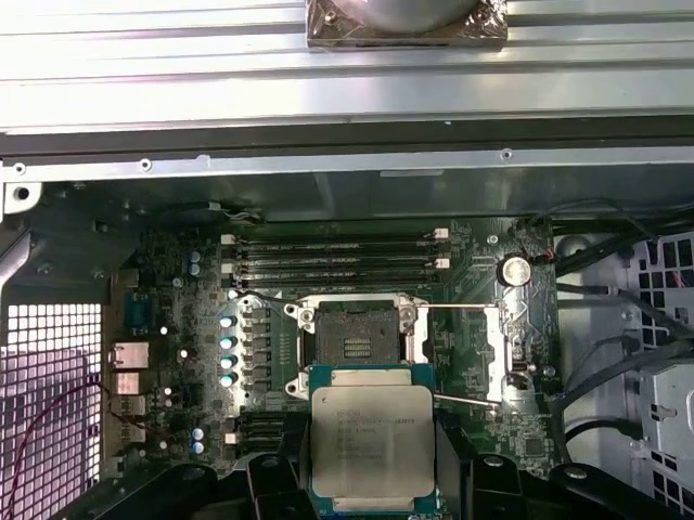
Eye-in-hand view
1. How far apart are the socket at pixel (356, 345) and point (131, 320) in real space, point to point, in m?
about 0.158 m
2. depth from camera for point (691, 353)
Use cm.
about 23.7 cm
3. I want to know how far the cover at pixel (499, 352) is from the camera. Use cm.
about 30.2 cm
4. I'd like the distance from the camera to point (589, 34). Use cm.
about 33.6 cm
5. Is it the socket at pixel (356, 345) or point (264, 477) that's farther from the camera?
the socket at pixel (356, 345)
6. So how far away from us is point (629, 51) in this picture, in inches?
about 13.2 in
